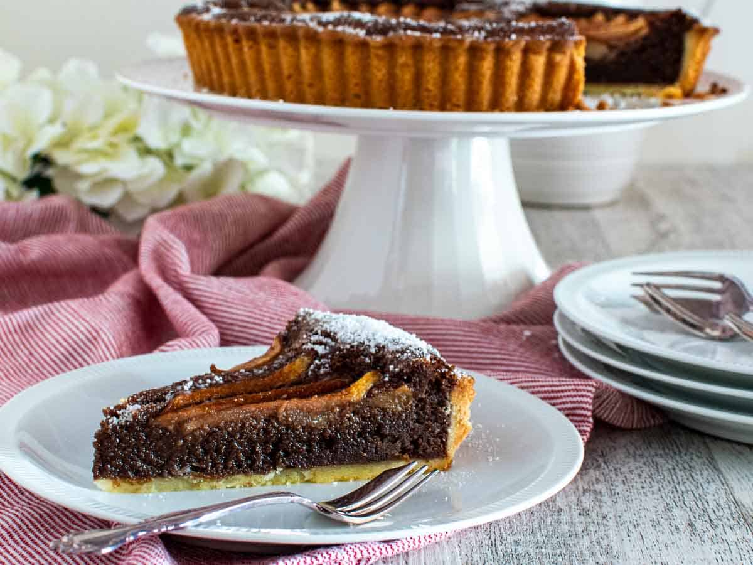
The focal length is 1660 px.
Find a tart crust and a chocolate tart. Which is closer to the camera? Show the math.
Tart crust: pixel (384, 67), depth ≈ 74.3 cm
Chocolate tart: pixel (292, 412), depth ≈ 59.4 cm
Compare the depths: 59.4 < 74.3
Answer: chocolate tart
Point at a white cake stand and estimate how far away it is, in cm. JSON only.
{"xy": [421, 195], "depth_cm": 77.9}
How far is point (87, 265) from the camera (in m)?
0.818
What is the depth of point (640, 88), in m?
0.921
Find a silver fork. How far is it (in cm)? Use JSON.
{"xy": [332, 509], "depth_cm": 55.4}
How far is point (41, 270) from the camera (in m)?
0.810
